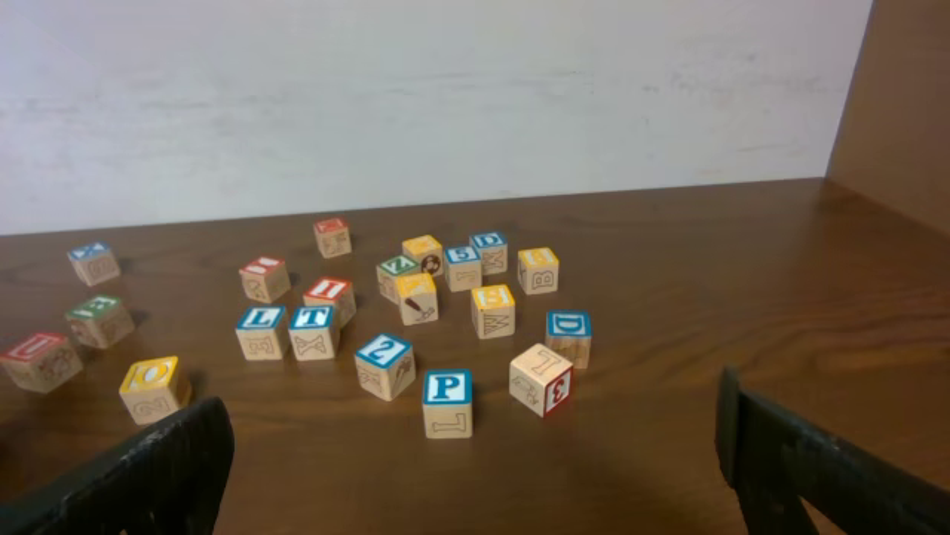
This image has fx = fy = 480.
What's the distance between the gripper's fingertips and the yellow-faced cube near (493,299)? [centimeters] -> 28.3
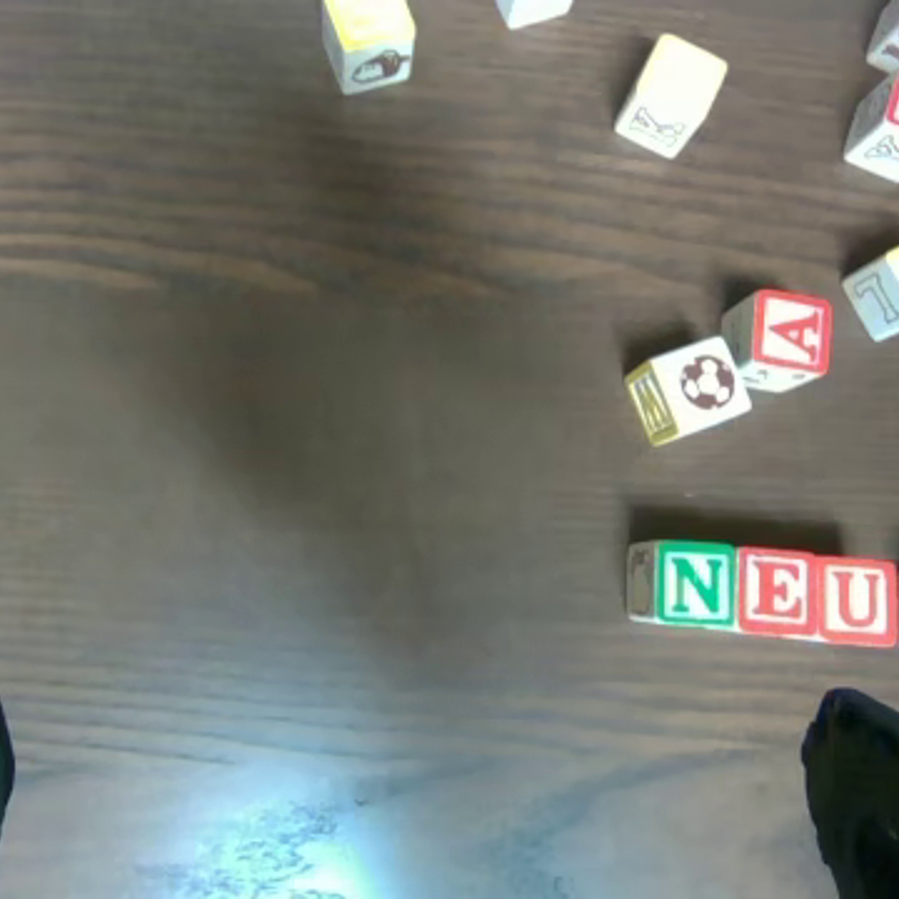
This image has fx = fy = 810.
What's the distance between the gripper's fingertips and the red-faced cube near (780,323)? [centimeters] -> 26.8
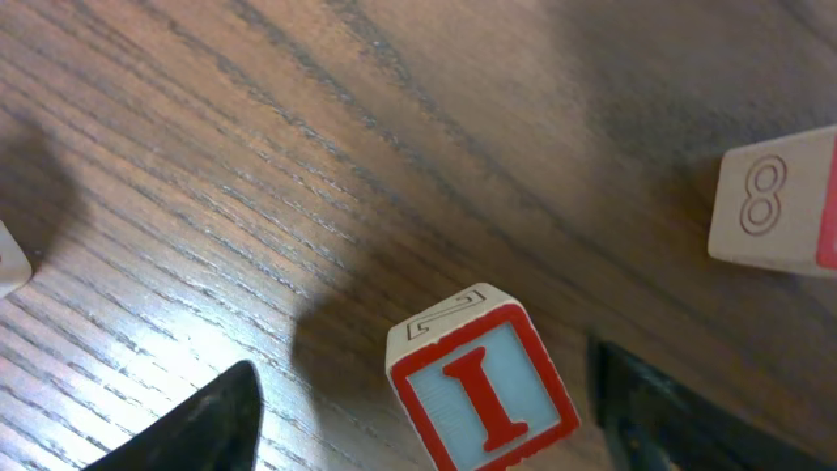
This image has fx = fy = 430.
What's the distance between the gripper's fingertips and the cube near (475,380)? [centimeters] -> 1.9
